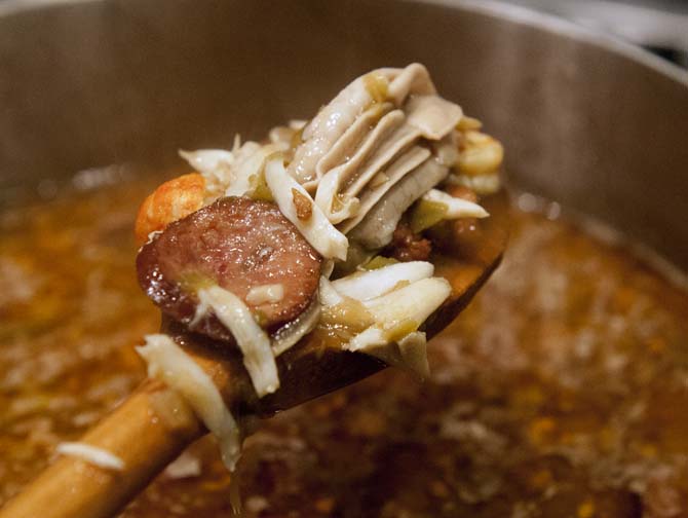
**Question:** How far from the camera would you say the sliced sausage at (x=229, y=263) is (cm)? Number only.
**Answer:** 20.2

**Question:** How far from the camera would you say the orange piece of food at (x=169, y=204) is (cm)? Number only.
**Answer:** 22.0

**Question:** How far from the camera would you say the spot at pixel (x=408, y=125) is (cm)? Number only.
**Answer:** 23.4

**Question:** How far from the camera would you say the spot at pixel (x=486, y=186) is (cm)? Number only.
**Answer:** 24.5

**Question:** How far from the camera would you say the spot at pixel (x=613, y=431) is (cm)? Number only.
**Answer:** 29.0

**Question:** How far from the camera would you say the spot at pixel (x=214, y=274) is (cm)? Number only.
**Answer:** 20.0

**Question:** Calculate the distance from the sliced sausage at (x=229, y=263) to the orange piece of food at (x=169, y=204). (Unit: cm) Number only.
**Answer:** 2.4

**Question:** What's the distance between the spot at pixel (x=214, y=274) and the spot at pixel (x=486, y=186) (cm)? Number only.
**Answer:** 6.9

